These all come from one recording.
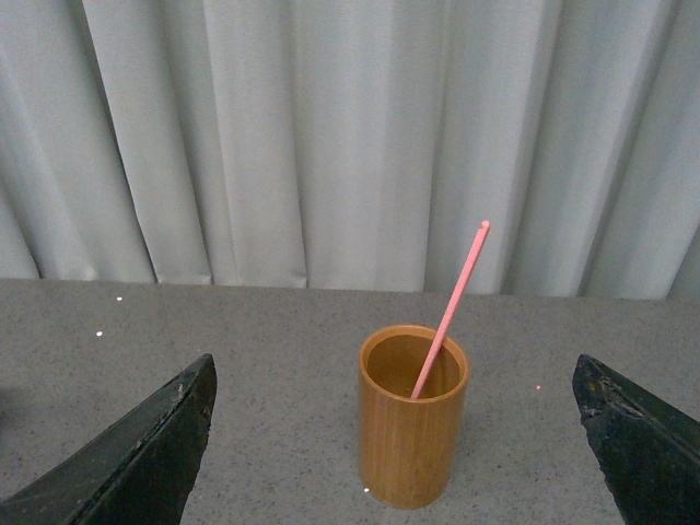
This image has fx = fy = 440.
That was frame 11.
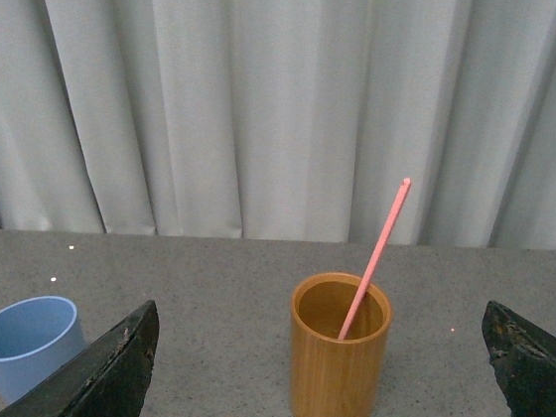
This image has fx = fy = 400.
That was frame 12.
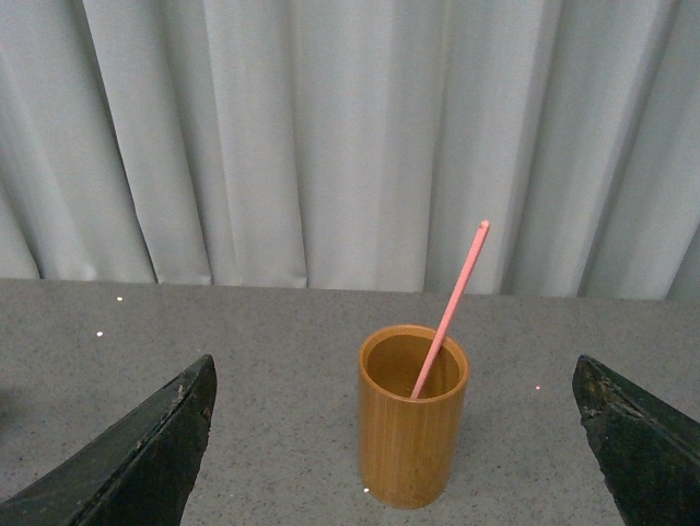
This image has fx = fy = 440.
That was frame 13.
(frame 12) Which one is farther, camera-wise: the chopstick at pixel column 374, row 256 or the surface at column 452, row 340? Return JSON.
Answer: {"value": "surface at column 452, row 340"}
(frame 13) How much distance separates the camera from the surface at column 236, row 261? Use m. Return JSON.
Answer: {"value_m": 0.623}
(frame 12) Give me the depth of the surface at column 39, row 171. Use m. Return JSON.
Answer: {"value_m": 0.595}
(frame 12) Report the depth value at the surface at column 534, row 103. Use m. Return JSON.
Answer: {"value_m": 0.528}
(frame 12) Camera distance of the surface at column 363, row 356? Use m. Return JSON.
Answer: {"value_m": 0.298}
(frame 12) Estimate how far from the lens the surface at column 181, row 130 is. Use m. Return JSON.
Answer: {"value_m": 0.535}
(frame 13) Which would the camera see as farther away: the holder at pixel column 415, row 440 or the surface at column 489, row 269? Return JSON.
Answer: {"value": "surface at column 489, row 269"}
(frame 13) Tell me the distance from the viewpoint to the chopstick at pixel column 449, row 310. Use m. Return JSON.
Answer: {"value_m": 0.331}
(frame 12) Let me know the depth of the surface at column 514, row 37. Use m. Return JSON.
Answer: {"value_m": 0.497}
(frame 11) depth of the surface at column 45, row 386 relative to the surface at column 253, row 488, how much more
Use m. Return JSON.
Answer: {"value_m": 0.101}
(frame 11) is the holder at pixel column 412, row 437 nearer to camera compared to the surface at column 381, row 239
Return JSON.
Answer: {"value": true}
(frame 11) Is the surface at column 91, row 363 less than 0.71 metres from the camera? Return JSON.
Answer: {"value": true}
